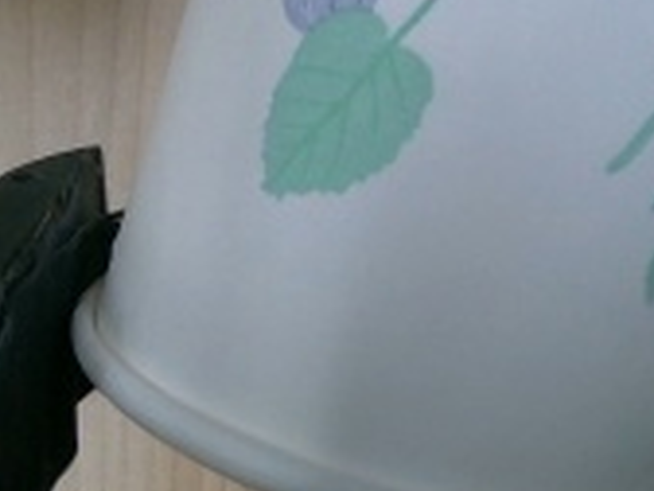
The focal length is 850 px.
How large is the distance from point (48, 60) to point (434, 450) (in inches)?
6.25

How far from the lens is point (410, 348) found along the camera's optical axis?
5.7 centimetres

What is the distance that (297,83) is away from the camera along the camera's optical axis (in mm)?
59

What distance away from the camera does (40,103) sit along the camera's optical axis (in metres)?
0.189

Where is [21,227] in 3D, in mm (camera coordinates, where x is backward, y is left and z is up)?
(-78, 28, 2)

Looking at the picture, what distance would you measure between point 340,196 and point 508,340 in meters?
0.015

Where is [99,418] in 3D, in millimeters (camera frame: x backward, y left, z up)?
(-191, 51, -38)

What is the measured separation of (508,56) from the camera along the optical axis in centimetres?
5.5

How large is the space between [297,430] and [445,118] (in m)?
0.024

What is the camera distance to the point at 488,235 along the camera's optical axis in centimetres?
5.6

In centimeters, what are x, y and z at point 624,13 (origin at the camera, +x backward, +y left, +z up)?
(-5.5, -2.0, 1.5)

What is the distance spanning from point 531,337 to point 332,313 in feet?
0.043

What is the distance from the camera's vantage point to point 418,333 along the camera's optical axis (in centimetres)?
5.6

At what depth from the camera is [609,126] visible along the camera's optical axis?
0.056 metres

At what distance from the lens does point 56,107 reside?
18.9 cm

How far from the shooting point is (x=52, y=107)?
18.9cm
